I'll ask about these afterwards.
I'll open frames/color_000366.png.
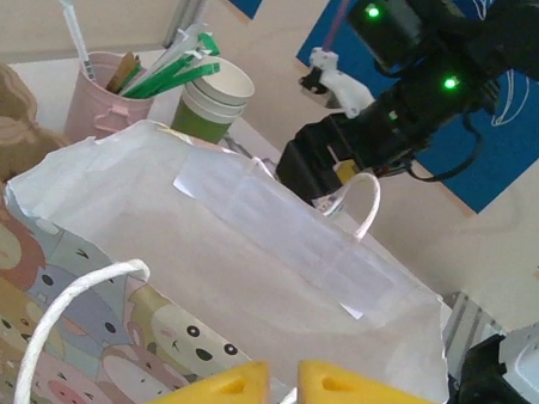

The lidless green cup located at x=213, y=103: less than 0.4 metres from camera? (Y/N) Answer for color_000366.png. N
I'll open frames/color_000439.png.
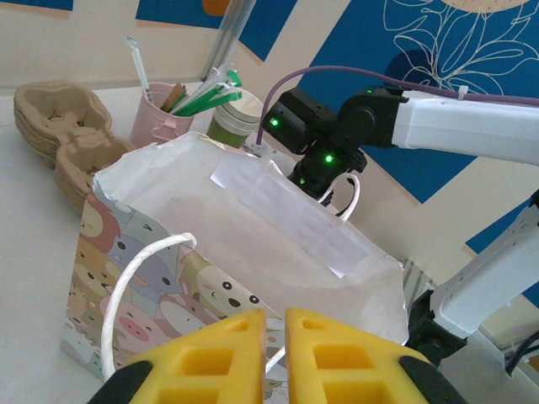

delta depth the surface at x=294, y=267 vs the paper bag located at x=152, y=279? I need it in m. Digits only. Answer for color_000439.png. 0.105
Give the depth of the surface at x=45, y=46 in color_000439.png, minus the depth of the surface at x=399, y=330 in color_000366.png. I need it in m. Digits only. 0.273
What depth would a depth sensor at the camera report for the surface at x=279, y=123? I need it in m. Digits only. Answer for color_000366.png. 0.910
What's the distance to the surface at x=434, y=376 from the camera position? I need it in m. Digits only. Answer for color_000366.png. 0.251
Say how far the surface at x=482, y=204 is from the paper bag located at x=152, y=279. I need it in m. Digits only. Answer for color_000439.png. 0.717
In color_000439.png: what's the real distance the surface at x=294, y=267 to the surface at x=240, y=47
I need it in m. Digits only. 0.744
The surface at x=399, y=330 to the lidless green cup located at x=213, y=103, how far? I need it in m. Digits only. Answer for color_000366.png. 0.406
